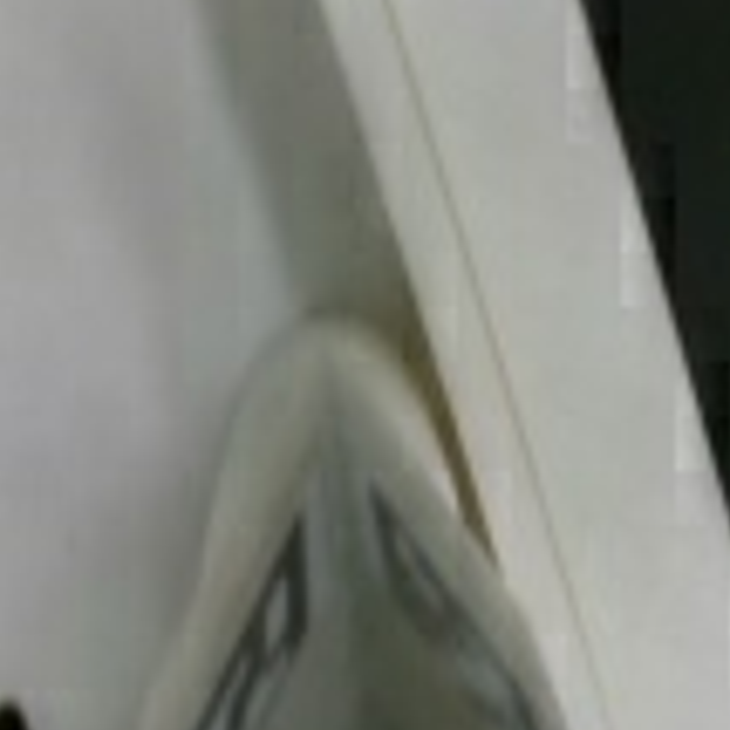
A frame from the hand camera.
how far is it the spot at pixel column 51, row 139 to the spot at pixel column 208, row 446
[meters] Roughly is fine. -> ~0.03m
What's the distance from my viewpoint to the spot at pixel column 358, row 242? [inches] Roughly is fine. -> ~6in
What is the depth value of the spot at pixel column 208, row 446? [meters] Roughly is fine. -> ~0.15m
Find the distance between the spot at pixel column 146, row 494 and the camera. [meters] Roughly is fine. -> ~0.15m
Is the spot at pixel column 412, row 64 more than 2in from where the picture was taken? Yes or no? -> yes
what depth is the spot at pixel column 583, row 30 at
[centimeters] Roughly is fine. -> ~12cm
